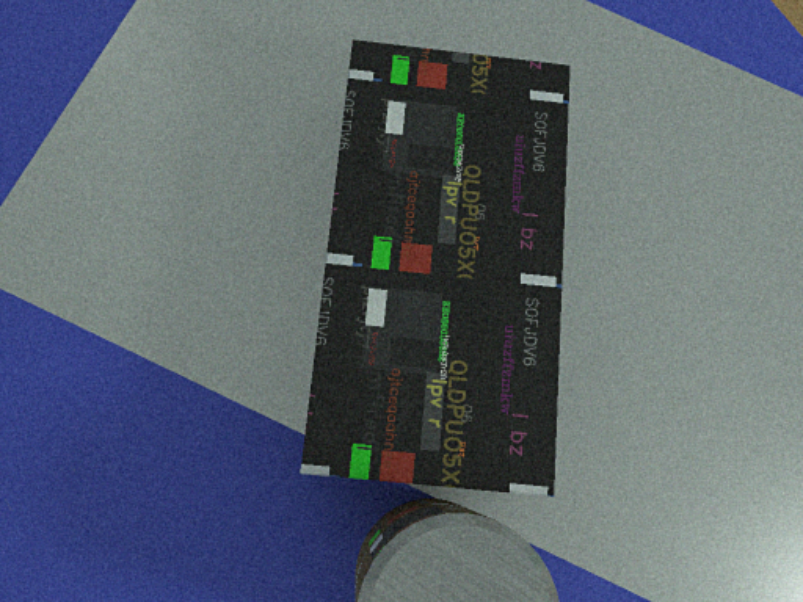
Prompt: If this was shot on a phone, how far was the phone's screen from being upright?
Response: 76 deg.

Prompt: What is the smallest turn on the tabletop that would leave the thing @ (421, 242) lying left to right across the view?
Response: 85 deg.

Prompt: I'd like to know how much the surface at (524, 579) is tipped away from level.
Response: 0 deg.

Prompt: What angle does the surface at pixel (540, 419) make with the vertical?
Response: 90 deg.

